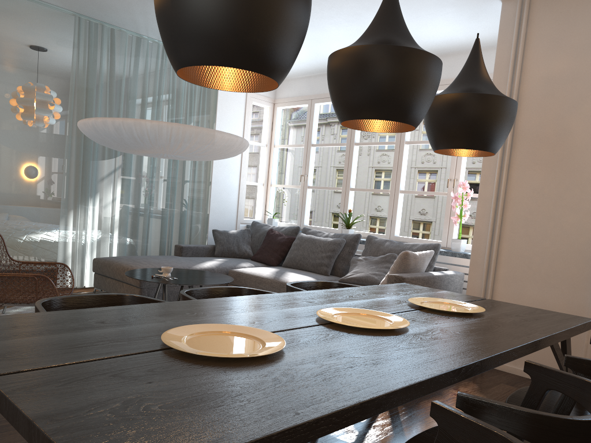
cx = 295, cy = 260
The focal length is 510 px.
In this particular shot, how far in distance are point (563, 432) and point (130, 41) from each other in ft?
18.2

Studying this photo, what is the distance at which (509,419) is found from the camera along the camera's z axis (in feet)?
3.94

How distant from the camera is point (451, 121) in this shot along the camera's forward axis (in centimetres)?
222

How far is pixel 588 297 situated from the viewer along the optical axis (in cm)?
347

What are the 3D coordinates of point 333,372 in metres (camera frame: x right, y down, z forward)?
(0.10, 0.29, 1.30)

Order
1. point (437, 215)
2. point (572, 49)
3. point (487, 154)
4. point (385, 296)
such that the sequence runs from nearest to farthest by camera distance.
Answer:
1. point (487, 154)
2. point (385, 296)
3. point (572, 49)
4. point (437, 215)

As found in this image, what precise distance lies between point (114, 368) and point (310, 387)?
457 mm

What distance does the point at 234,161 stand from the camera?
6587 millimetres

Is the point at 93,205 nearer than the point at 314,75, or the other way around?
the point at 93,205

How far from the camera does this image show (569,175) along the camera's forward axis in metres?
3.55

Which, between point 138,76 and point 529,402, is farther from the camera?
point 138,76

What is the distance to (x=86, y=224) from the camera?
5315 mm

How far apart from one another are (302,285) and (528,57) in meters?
2.45

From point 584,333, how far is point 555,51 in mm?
1986

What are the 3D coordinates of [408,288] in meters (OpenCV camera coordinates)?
(0.66, 0.17, 2.99)

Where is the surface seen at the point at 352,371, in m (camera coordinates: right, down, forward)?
(0.15, 0.29, 1.33)

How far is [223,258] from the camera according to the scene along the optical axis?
19.4ft

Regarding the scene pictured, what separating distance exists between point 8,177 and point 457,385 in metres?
4.28

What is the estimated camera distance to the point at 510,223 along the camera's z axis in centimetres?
383

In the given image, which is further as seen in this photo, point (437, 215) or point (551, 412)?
point (437, 215)

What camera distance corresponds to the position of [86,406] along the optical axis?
97 cm

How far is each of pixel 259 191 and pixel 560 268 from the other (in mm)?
41140

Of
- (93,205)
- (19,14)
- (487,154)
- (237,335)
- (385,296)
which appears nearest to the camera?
(237,335)
